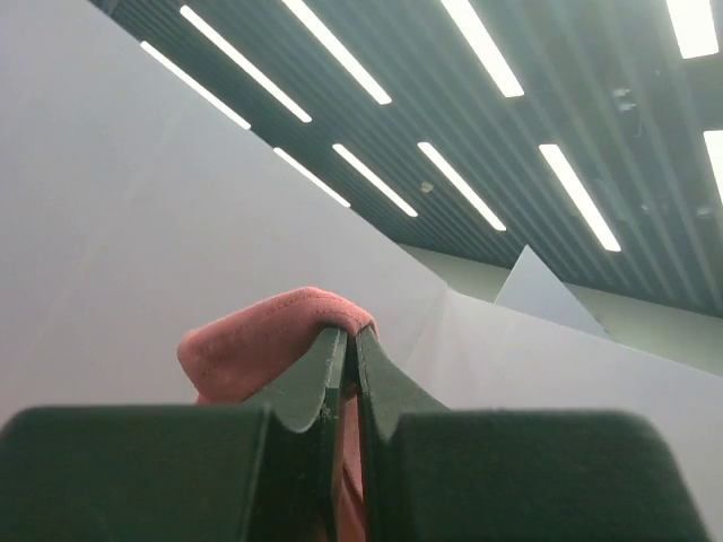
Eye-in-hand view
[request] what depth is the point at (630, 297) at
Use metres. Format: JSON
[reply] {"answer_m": 4.57}
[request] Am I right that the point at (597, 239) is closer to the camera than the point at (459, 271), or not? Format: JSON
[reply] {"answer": true}
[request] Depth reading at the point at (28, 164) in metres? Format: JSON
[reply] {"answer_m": 0.68}
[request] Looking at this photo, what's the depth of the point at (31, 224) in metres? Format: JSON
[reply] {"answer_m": 0.70}
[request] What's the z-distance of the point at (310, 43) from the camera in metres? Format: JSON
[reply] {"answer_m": 3.74}
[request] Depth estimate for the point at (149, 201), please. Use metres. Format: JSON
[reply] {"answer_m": 0.81}
